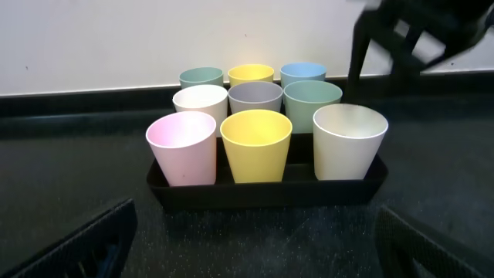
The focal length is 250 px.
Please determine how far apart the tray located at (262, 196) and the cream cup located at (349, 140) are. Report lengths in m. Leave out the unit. 0.107
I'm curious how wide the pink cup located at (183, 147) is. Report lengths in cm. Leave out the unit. 6.9
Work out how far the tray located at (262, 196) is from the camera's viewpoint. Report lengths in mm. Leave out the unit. 276
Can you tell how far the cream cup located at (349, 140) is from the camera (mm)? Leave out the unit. 249
